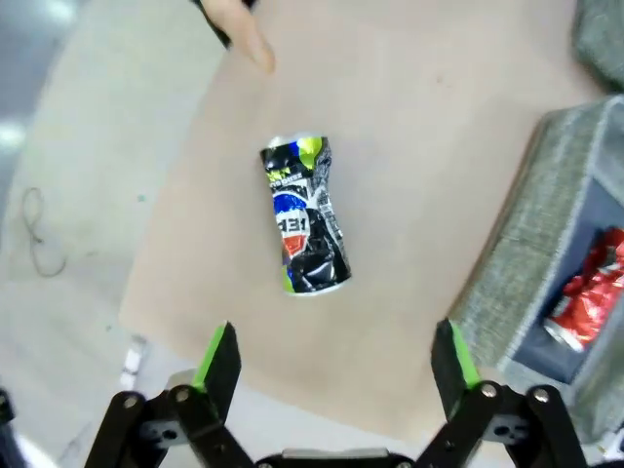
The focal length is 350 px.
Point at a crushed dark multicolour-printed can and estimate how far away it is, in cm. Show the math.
Pixel: (304, 217)
Edges: (293, 137), (319, 292)
Span in pixels = √((319 − 293)² + (292 − 137)²) = 157 px
True span ≈ 10.7 cm
Depth = focal length × true span / span in pixels = 350 × 10.7 / 157 = 23.9 cm
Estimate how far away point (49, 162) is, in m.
1.124
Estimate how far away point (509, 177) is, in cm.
28.1
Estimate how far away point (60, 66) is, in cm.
107.5
